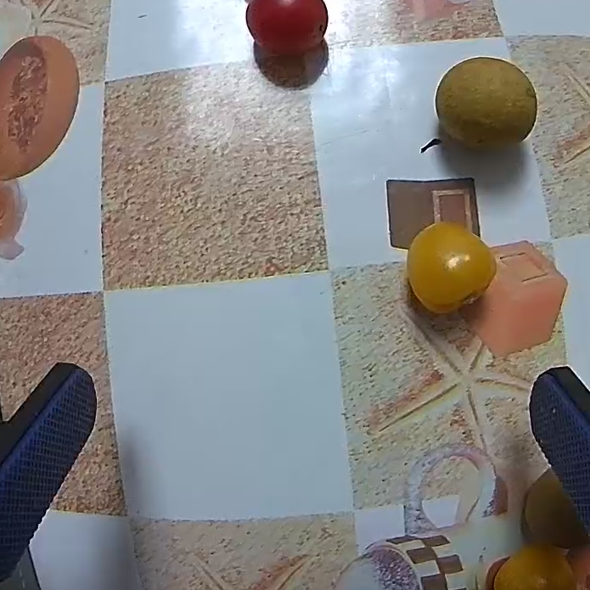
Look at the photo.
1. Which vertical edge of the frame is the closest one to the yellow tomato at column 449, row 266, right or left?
Right
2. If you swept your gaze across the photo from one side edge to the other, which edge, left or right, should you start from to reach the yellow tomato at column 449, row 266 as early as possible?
Right
